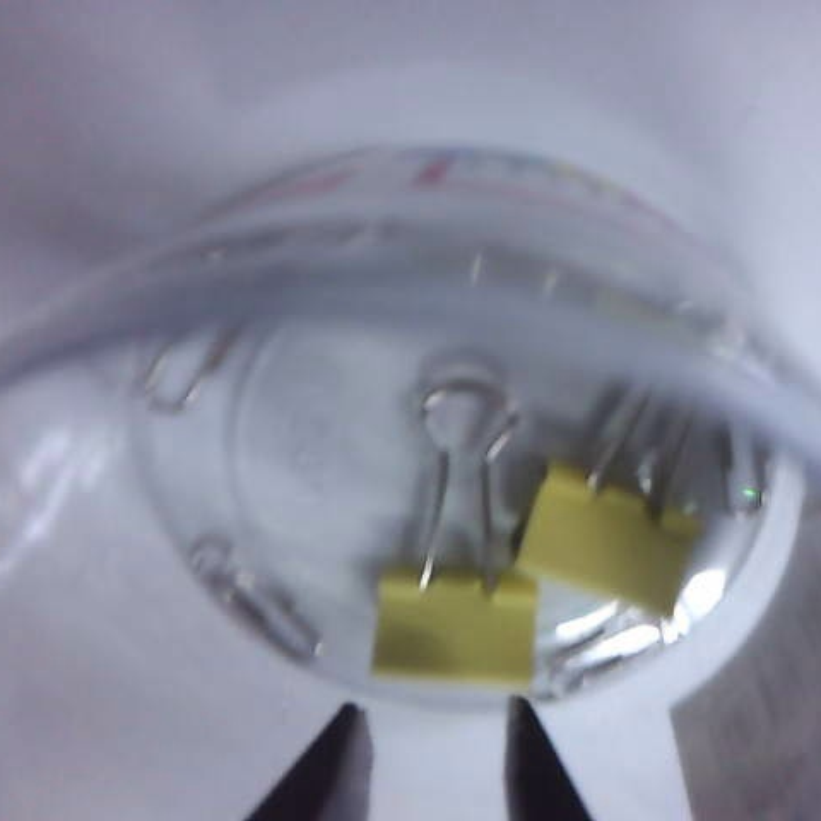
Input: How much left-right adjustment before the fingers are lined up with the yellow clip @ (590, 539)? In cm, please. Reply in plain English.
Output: The off-center distance of the yellow clip @ (590, 539) from the gripper centerline is 2.0 centimeters right.
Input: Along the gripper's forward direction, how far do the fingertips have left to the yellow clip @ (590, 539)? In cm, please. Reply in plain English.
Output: Measured along the approach axis, the fingertips are short of the yellow clip @ (590, 539) by 2.5 centimeters.
